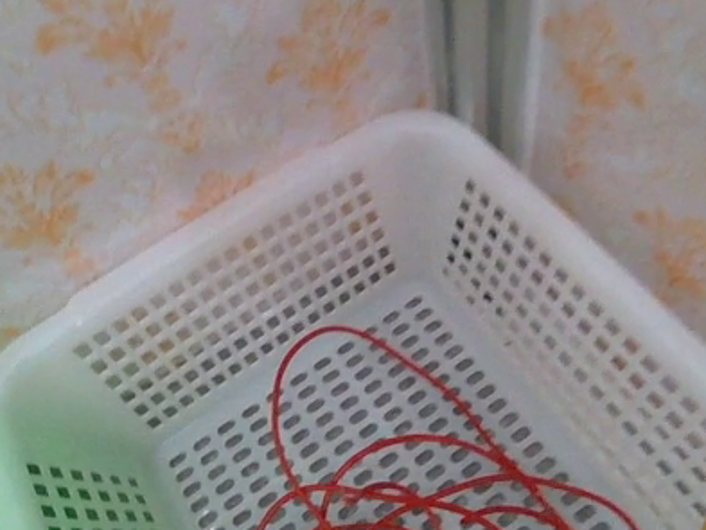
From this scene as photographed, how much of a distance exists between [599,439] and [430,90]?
0.188 meters

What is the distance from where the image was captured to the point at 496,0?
284 mm

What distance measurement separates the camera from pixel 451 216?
14.30 inches

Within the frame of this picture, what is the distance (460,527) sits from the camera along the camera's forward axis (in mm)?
343

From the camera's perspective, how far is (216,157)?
12.46 inches

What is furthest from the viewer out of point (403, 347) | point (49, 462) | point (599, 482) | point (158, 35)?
point (403, 347)

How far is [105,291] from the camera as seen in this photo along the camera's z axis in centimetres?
32.5

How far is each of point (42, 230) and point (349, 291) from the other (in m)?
0.168

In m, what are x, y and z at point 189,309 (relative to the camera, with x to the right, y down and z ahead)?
(-0.081, 0.022, 0.347)

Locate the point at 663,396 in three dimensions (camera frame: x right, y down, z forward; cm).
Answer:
(12.5, 5.3, 28.3)

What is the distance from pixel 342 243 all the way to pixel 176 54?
0.141 m

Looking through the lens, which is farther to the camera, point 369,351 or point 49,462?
point 369,351

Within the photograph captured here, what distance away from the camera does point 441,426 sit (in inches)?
14.59

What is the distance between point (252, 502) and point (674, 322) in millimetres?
223

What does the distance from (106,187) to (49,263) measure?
4.7cm

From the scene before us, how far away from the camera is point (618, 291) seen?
0.284 metres

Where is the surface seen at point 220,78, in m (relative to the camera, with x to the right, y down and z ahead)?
(-0.054, -0.076, 0.285)

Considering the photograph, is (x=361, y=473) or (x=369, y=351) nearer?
(x=361, y=473)

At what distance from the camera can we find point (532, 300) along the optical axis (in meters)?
0.336

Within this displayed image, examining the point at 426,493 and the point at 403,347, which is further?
the point at 403,347

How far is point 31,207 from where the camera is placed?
0.284 meters

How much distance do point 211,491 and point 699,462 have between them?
23.5cm

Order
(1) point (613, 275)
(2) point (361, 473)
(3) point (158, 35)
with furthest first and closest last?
(2) point (361, 473)
(1) point (613, 275)
(3) point (158, 35)
